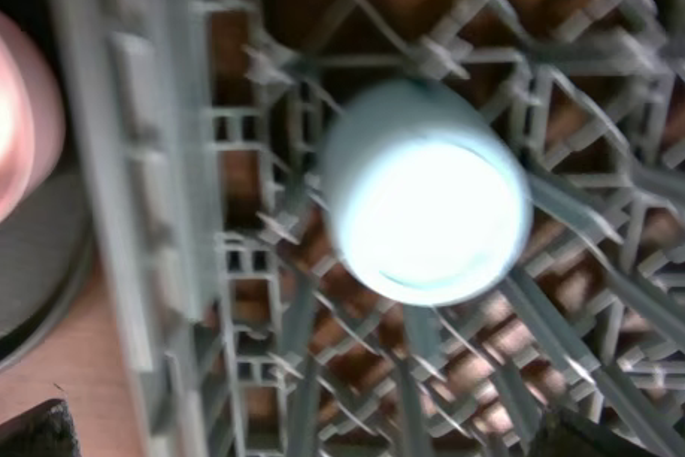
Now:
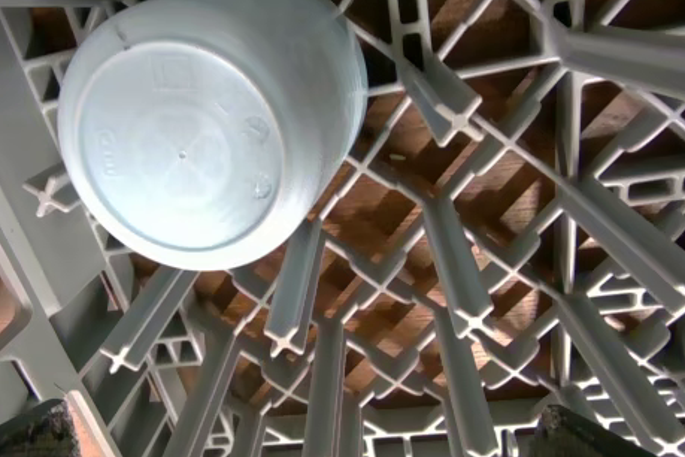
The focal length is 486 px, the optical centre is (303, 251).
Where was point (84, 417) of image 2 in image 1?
[192, 419]
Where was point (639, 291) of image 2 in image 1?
[663, 373]
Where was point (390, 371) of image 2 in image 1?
[449, 413]
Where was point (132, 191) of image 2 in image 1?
[384, 239]
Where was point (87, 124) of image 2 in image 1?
[370, 187]
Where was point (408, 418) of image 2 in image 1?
out of view
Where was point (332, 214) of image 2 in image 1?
hidden
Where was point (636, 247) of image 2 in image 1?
out of view
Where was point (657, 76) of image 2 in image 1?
out of view
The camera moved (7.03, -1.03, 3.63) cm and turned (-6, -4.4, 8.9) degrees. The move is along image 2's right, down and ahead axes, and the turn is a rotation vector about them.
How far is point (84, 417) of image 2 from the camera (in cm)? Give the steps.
Same point in image 1: (192, 419)
Lens distortion: small
Without the rotation = (192, 419) rotated by (6, 4.4, -8.9) degrees = (256, 374)
Disparity in x = 256 − 84 = 172 px
Pixels from centre = 256 − 303 = -47 px
Depth = (focal length × move right − pixels from centre × move ahead) ÷ disparity = (486 × 7.03 − (-47) × 3.63) ÷ 172 = (3416.58 − (-170.61)) ÷ 172 = 3587.19 ÷ 172 = 20.9 cm
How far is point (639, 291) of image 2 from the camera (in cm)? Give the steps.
Same point in image 1: (663, 373)
Lens distortion: small
Without the rotation = (663, 373) rotated by (6, 4.4, -8.9) degrees = (730, 264)
Disparity in x = 730 − 639 = 91 px
Pixels from centre = 730 − 303 = 427 px
Depth = (focal length × move right − pixels from centre × move ahead) ÷ disparity = (486 × 7.03 − 427 × 3.63) ÷ 91 = (3416.58 − 1550.01) ÷ 91 = 1866.57 ÷ 91 = 20.5 cm
